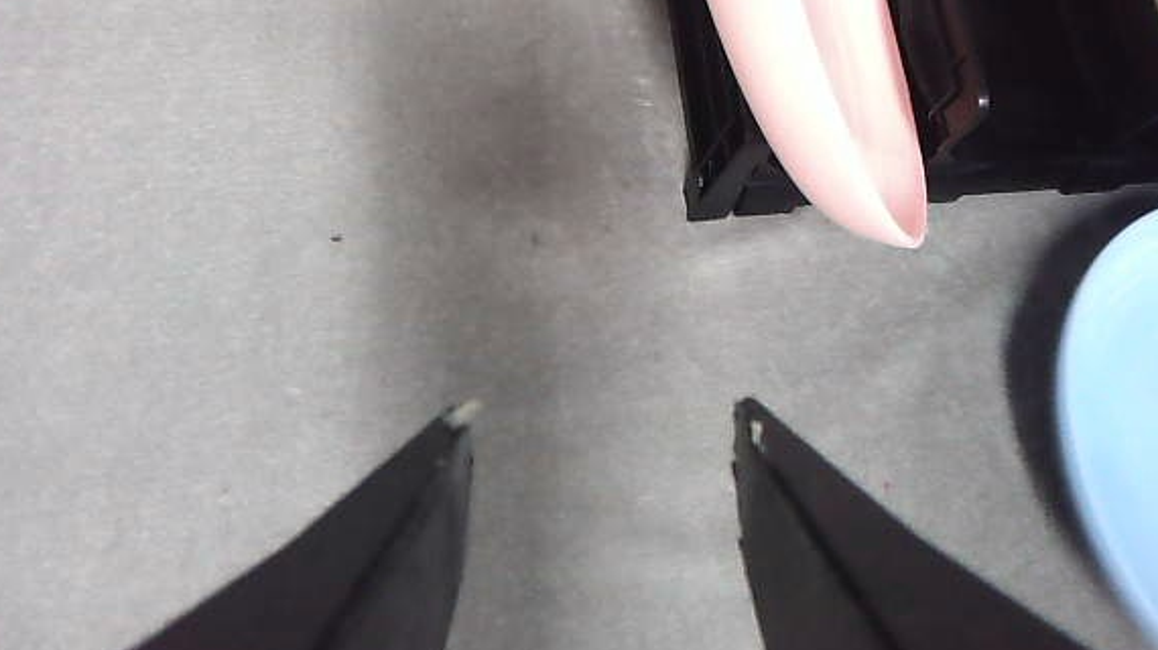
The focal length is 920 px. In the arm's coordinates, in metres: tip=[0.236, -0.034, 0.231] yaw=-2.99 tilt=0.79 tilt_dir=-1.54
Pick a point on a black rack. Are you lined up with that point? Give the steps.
Black rack: pixel (1043, 78)
Going straight down, the gripper lands at: (537, 552)
Error right in the picture ≈ 0.204 m
Error up in the picture ≈ 0.183 m
Picture right, in the arm's axes = (cos(yaw), sin(yaw)) = (cos(-2.99), sin(-2.99)) = (-0.989, -0.151)
Picture up, in the arm's axes = (-sin(yaw), cos(yaw)) = (0.151, -0.989)
Move = error right * picture right + error up * picture up = 0.204 * (-0.989, -0.151) + 0.183 * (0.151, -0.989) = (-0.174, -0.212) m
New position = tip + move = (0.236, -0.034) + (-0.174, -0.212) = (0.062, -0.246) m
Length of the move = sqrt((-0.174)^2 + (-0.212)^2) = 0.274 m
Lined up (within 0.02 m)? 0.274 >= 0.02, so no
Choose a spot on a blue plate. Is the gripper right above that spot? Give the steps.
Blue plate: pixel (1150, 332)
Going straight down, the gripper lands at: (537, 552)
Error right in the picture ≈ 0.240 m
Error up in the picture ≈ 0.082 m
Picture right, in the arm's axes = (cos(yaw), sin(yaw)) = (cos(-2.99), sin(-2.99)) = (-0.989, -0.151)
Picture up, in the arm's axes = (-sin(yaw), cos(yaw)) = (0.151, -0.989)
Move = error right * picture right + error up * picture up = 0.240 * (-0.989, -0.151) + 0.082 * (0.151, -0.989) = (-0.225, -0.117) m
New position = tip + move = (0.236, -0.034) + (-0.225, -0.117) = (0.011, -0.151) m
Length of the move = sqrt((-0.225)^2 + (-0.117)^2) = 0.254 m
Lined up (within 0.02 m)? 0.254 >= 0.02, so no
